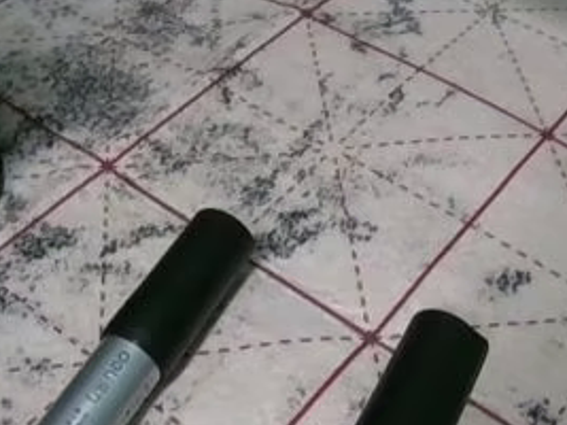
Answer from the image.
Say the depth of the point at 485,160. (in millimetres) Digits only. 262
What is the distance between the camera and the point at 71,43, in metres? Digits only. 0.306
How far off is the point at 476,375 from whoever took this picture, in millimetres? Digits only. 201
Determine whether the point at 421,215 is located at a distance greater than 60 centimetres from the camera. nope
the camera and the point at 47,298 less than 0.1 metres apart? nope
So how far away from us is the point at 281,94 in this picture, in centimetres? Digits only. 28.5
